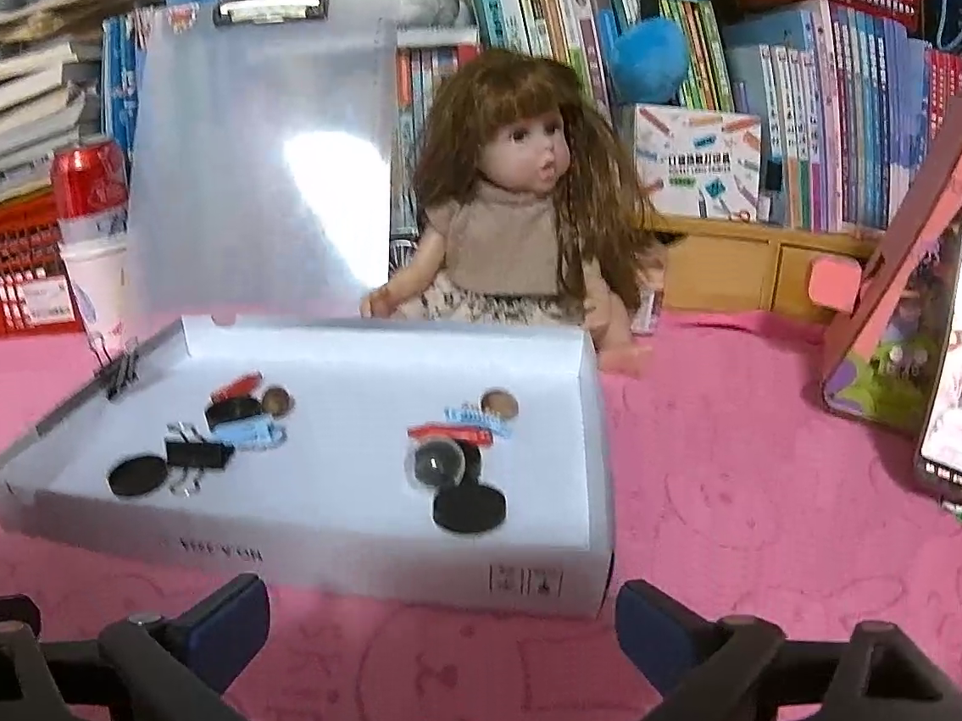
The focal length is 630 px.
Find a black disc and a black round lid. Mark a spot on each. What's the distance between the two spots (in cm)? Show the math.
Black disc: pixel (137, 475), depth ≈ 30.7 cm
Black round lid: pixel (245, 407), depth ≈ 35.7 cm
Difference in the image plane ≈ 6.0 cm
Depth difference = 35.7 − 30.7 = 5.0 cm
Total distance = √(difference in the image plane² + depth difference²) = √(6.0² + 5.0²) = 7.8 cm
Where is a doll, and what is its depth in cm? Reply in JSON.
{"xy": [528, 188], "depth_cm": 41.8}
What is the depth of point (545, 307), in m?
0.468
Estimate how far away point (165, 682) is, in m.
0.070
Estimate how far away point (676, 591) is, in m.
0.244
